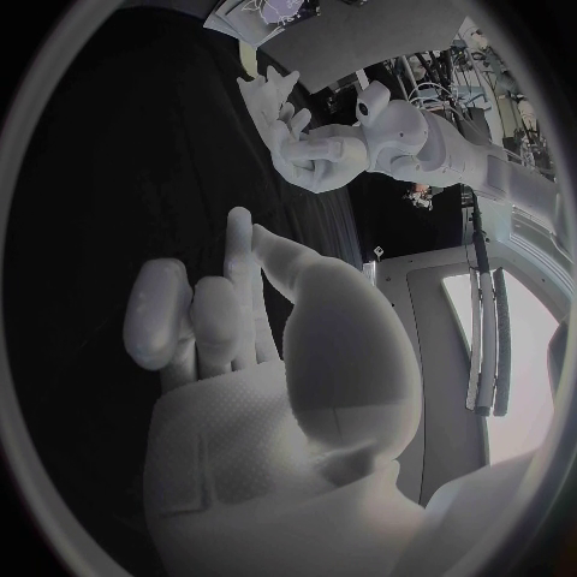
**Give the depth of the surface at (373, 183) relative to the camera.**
About 207 centimetres.

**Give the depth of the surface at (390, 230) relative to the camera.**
About 225 centimetres.

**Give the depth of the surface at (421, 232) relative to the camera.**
About 197 centimetres.

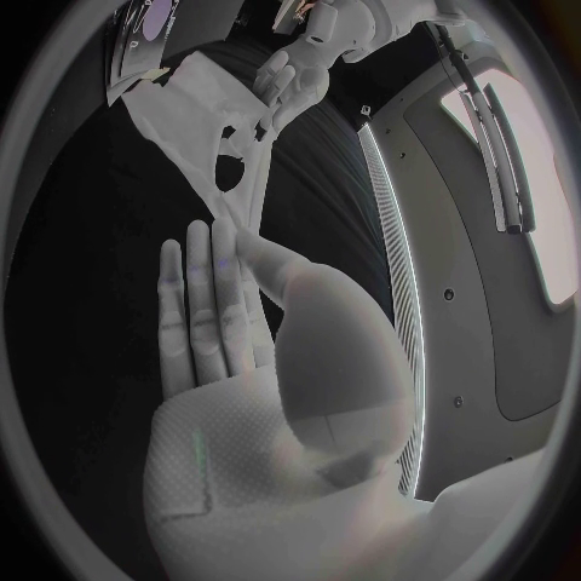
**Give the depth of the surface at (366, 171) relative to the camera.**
About 163 centimetres.

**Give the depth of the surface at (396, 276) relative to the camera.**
About 128 centimetres.

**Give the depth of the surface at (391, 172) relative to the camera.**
About 147 centimetres.

